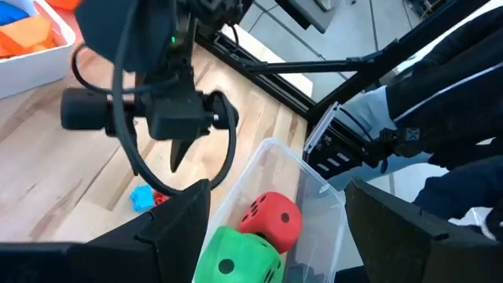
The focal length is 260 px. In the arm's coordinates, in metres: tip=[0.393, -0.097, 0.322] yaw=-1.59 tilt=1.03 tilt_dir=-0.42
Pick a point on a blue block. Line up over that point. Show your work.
Blue block: at (142, 197)
Going straight down, the gripper lands at: (130, 266)
Error right in the picture ≈ -0.010 m (measured parallel to the ground, though from here the point appears right of the landing spot)
Error up in the picture ≈ 0.088 m
Picture right, in the arm's axes = (cos(yaw), sin(yaw)) = (cos(-1.59), sin(-1.59)) = (-0.019, -1.000)
Picture up, in the arm's axes = (-sin(yaw), cos(yaw)) = (1.000, -0.019)
Move = error right × picture right + error up × picture up = -0.010 × (-0.019, -1.000) + 0.088 × (1.000, -0.019) = (0.088, 0.008) m
New position = tip + move = (0.393, -0.097) + (0.088, 0.008) = (0.481, -0.089) m
Distance to move = √(0.088² + 0.008²) = 0.088 m
Already lined up (within 0.02 m)? 0.088 ≥ 0.02, so no
